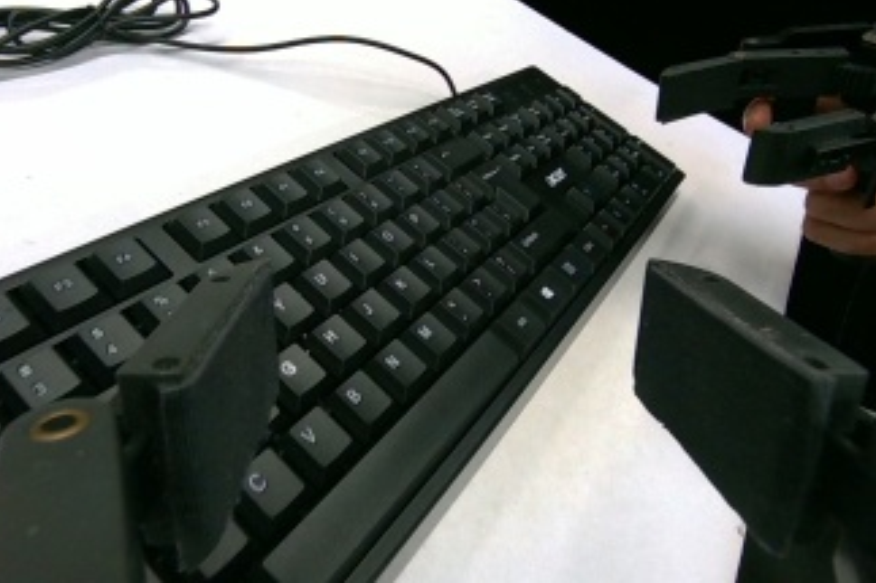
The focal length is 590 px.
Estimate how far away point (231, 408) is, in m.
0.08
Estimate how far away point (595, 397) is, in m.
0.24
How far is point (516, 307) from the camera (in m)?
0.23
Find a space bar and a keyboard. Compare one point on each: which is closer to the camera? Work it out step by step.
Space bar: at (332, 538), depth ≈ 14.6 cm
Keyboard: at (446, 231), depth ≈ 24.9 cm
Depths: 14.6 < 24.9
Answer: space bar
